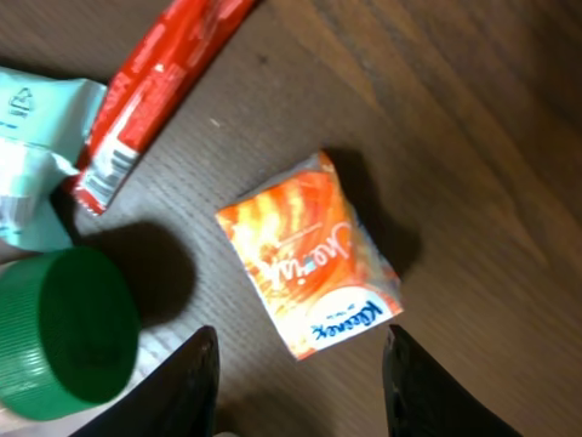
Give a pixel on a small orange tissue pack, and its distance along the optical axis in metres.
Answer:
(308,267), 0.157 metres

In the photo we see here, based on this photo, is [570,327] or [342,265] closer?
[342,265]

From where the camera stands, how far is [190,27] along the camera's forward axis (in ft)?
0.519

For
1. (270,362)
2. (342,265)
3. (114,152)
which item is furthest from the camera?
(270,362)

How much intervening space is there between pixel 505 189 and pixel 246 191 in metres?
0.119

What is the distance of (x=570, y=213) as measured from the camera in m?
0.178

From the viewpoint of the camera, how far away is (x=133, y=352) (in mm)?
183

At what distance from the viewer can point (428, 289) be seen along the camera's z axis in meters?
0.188

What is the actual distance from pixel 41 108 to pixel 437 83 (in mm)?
167

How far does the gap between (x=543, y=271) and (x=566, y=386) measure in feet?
0.203

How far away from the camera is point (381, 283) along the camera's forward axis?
158 mm

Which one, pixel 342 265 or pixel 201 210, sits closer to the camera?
pixel 342 265

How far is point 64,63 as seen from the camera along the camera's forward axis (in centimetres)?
18.0

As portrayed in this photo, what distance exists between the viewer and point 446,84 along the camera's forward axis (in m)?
0.172

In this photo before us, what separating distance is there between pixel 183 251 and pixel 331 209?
0.080 metres

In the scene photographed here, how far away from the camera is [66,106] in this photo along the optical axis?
16.3 centimetres

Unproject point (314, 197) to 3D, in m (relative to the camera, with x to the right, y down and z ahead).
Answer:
(0.009, -0.008, 0.153)

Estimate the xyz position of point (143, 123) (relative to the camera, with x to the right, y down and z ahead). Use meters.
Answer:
(-0.064, -0.042, 0.173)
